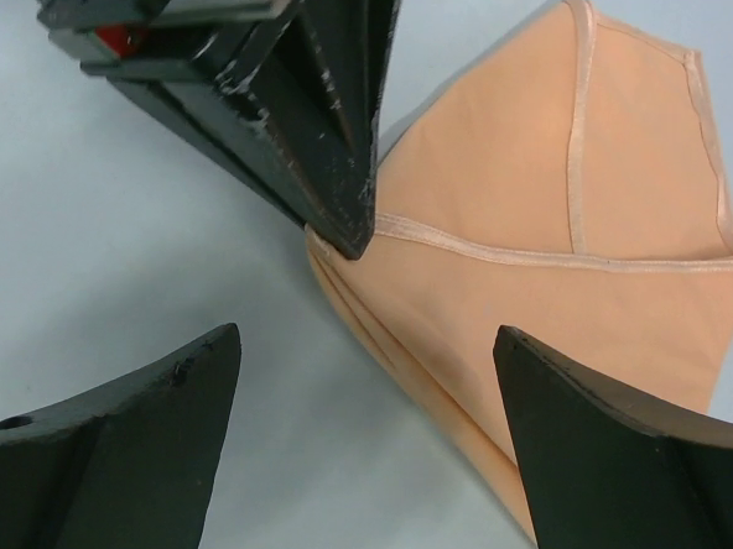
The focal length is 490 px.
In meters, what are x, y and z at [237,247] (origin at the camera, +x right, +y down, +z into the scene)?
(-0.047, -0.010, 0.177)

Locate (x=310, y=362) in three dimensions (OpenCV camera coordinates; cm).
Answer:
(-2.1, 3.3, 18.0)

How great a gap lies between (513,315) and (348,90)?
0.138 metres

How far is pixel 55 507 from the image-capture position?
0.209 feet

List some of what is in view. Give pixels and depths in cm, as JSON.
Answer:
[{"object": "napkin", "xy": [562, 306], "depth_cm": 23.9}]

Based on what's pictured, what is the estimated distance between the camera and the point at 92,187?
0.160m

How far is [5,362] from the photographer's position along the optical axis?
141mm

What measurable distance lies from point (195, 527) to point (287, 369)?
0.069 m

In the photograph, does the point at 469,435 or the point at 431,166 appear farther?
the point at 431,166

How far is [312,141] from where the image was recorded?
0.404 ft

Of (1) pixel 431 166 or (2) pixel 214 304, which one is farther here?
(1) pixel 431 166

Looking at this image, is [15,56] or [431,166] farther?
[431,166]

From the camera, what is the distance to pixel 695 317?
11.00 inches

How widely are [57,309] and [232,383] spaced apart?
0.200 feet

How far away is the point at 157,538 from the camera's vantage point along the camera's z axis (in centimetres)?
9.4

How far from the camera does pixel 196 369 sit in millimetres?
114

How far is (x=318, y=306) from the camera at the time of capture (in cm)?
18.6

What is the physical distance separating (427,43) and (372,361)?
0.513 ft
